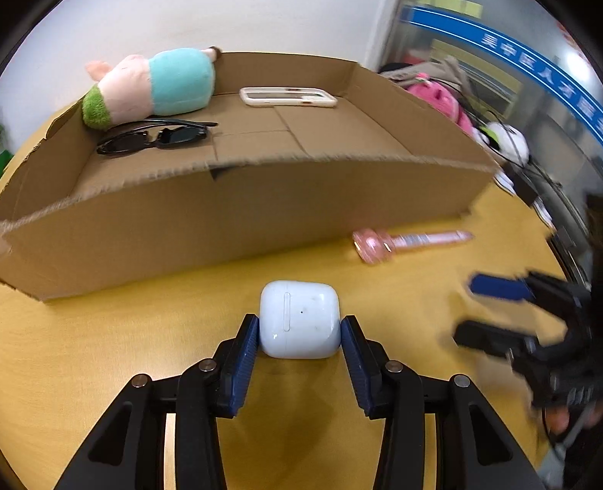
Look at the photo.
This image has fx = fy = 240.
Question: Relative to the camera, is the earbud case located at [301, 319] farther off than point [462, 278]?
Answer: Nope.

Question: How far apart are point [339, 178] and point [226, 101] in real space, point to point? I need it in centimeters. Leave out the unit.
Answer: 30.3

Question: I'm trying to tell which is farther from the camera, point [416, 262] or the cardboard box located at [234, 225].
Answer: point [416, 262]

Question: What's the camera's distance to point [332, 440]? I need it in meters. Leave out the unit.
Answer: 0.089

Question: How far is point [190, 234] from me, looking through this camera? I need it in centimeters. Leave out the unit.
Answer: 9.9

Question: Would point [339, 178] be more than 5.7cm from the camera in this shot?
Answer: Yep.

